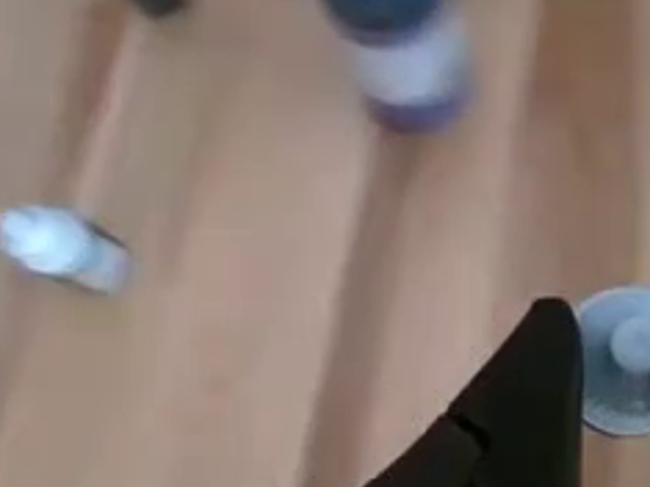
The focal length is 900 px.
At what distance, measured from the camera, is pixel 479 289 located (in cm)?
26.8

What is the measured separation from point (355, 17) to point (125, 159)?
110 millimetres

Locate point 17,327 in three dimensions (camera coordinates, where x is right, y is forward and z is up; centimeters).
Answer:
(-8.7, 29.5, -2.4)

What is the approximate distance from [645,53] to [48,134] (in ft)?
0.629

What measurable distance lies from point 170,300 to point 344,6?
4.41 inches

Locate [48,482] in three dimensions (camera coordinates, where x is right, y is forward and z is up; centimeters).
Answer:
(-7.4, 28.1, -6.6)

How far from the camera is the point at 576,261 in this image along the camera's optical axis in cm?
26.4

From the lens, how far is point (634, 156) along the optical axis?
26.7 centimetres

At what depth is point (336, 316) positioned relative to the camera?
0.276 metres

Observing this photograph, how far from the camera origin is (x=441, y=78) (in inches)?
9.95

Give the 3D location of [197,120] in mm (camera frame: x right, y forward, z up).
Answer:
(-38, 301, 39)

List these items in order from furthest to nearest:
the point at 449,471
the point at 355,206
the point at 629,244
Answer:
the point at 355,206 → the point at 629,244 → the point at 449,471

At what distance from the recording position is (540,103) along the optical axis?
0.278 metres

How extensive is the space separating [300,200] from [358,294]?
0.035 meters

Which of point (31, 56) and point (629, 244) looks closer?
point (629, 244)

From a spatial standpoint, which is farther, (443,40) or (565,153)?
(565,153)

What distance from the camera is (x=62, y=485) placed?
28.1 cm

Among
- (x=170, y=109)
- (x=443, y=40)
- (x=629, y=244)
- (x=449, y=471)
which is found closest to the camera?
(x=449, y=471)

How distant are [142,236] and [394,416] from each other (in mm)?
95

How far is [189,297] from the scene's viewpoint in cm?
28.7

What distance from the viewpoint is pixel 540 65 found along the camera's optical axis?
0.281m

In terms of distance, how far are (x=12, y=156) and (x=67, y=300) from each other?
51 mm
